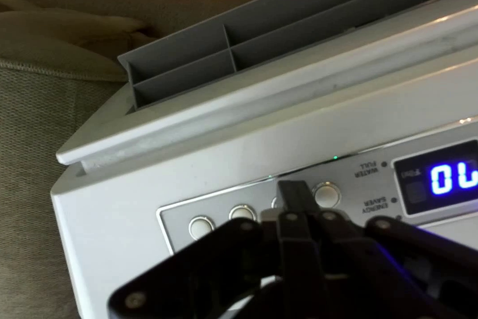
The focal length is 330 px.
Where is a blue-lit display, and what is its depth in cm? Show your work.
Pixel: (442, 178)
Opposite edges: (435, 150), (448, 205)
Size in pixels = √((448 - 435)² + (205 - 150)²) = 57 px
Physical size ≈ 3.0 cm
Distance from the camera = focal length · physical size / size in pixels = 330 · 3.0 / 57 = 17.4 cm
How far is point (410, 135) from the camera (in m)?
0.168
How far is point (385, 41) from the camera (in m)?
0.165
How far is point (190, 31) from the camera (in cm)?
24.1
